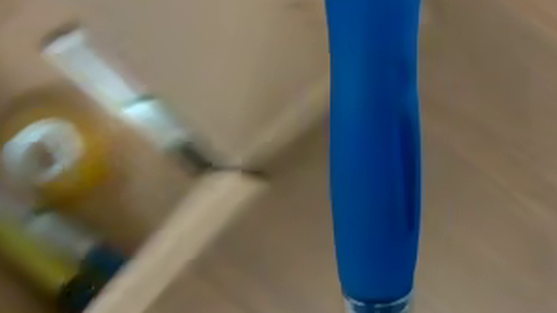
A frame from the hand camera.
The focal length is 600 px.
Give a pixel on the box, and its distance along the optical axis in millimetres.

(x=76, y=124), 393 mm

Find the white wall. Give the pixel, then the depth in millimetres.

not in the image

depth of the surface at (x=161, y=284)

about 357 mm

